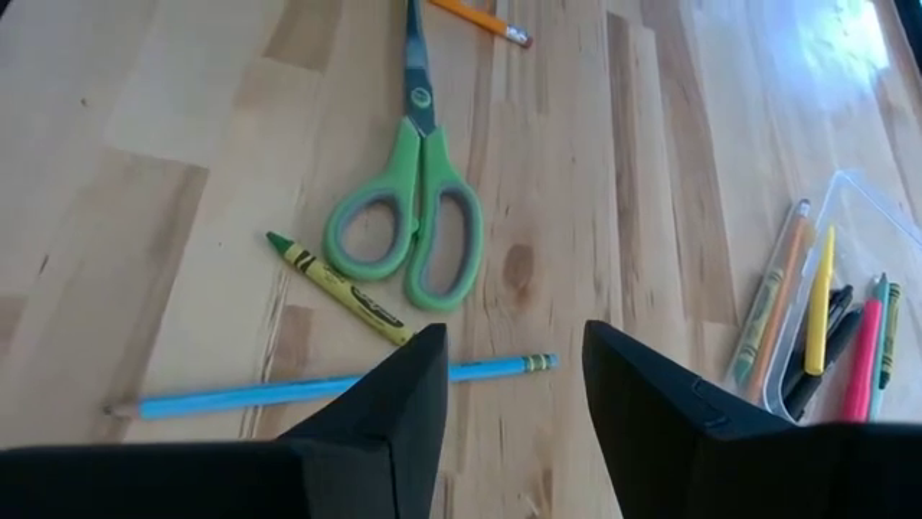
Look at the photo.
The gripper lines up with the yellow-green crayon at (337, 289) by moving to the left.
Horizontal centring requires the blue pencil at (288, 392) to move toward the right.
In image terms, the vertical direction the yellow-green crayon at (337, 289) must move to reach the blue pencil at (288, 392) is down.
